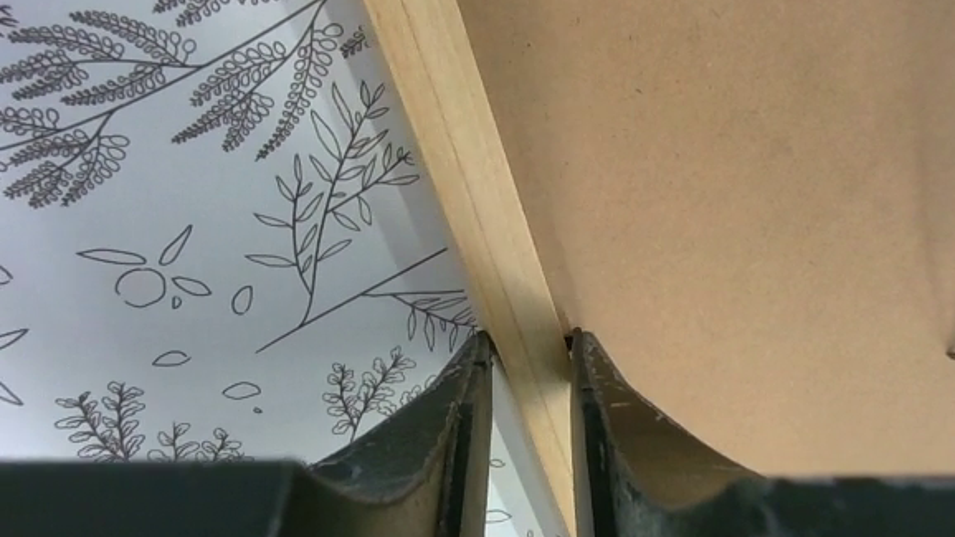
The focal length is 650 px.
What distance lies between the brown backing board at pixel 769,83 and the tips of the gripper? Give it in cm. 8.4 cm
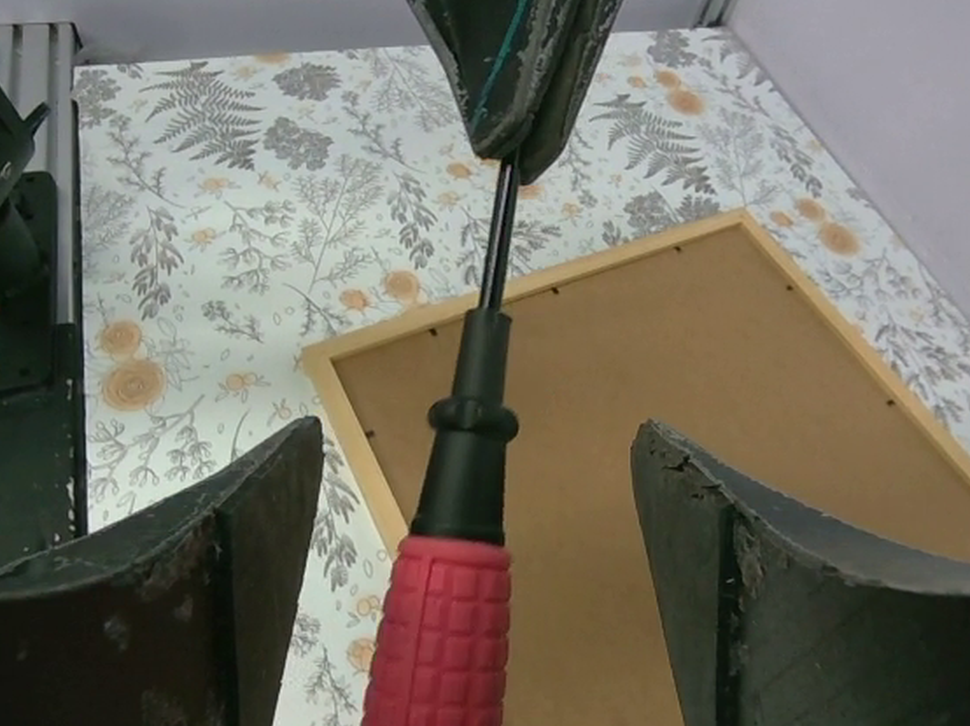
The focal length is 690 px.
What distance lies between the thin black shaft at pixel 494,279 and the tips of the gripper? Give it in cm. 3.9 cm
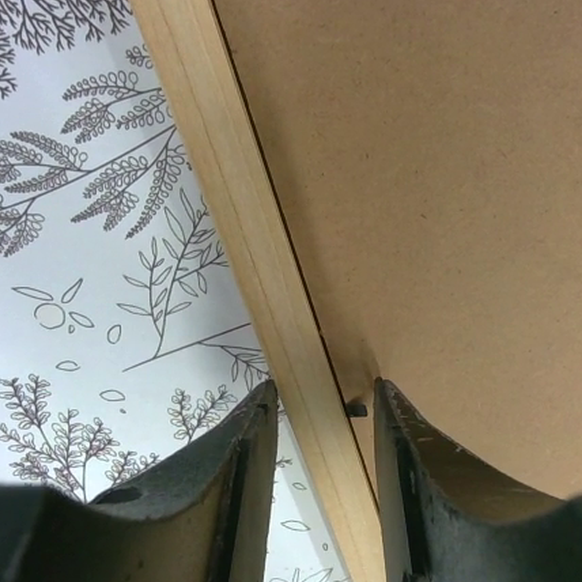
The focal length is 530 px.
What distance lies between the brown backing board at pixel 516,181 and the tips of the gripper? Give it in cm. 7.6 cm
